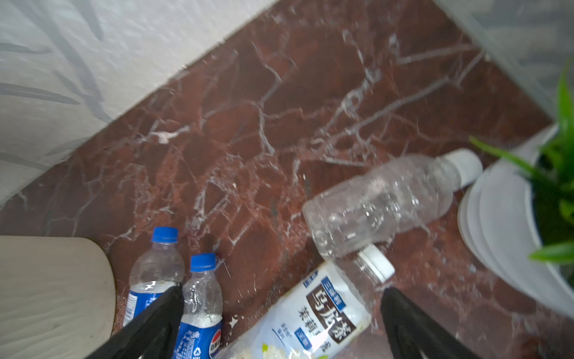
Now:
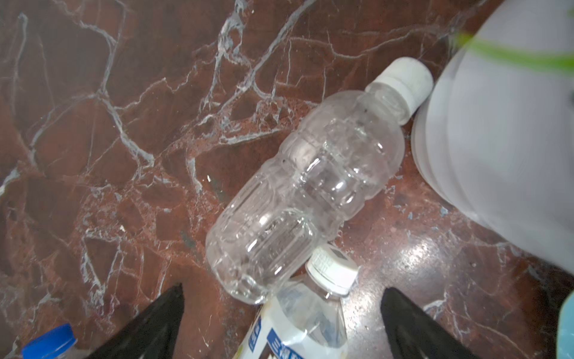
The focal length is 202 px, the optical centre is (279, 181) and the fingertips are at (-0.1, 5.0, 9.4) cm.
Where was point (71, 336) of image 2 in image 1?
[176, 236]
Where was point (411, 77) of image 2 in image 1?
[469, 162]
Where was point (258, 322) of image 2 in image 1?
[314, 272]
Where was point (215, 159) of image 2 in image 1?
[313, 166]
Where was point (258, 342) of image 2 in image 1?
[313, 282]
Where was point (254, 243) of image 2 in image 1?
[336, 217]
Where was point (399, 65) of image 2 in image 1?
[462, 152]
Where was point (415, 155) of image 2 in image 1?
[459, 217]
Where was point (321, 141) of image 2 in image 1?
[400, 175]
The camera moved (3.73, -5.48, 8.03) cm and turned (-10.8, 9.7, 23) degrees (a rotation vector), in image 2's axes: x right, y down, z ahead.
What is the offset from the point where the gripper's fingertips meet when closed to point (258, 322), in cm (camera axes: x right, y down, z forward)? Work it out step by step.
Same point in image 1: (314, 272)
Lens distortion: small
With the camera's turn undone = (314, 272) rotated by (10.8, -9.7, -23) degrees = (302, 216)
Shift in y = 216 − 322 = -106 px
Pixels from centre = 216 − 181 = 35 px
Depth = (focal length × move down − pixels from centre × move ahead) ÷ shift = (202 × (-5.48) − 35 × 8.03) ÷ (-106) = (-1106.96 − 281.05) ÷ (-106) = -1388.01 ÷ (-106) = 13.1 cm
Right of the camera ≈ -1.4 cm
Down from the camera ≈ 8.6 cm
Offset = (right, down, depth) − fingertips = (-1.4, 8.6, 13.1) − (-0.1, 5.0, 9.4) = (-1.3, 3.6, 3.7) cm
Between the fingers? no
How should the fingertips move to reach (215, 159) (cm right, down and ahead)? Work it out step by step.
Same point in image 1: (313, 166)
Lens distortion: small
With the camera's turn undone = (313, 166) rotated by (10.8, -9.7, -23) degrees = (263, 122)
Shift in x = 263 − 215 = 48 px
Pixels from centre = 263 − 279 = -16 px
Depth = (focal length × move right − pixels from centre × move ahead) ÷ shift = (202 × 3.73 − (-16) × 8.03) ÷ 48 = (753.46 − (-128.48)) ÷ 48 = 881.94 ÷ 48 = 18.4 cm
Right of the camera ≈ -5.9 cm
Down from the camera ≈ -1.8 cm
Offset = (right, down, depth) − fingertips = (-5.9, -1.8, 18.4) − (-0.1, 5.0, 9.4) = (-5.8, -6.8, 9.0) cm
Between the fingers? no
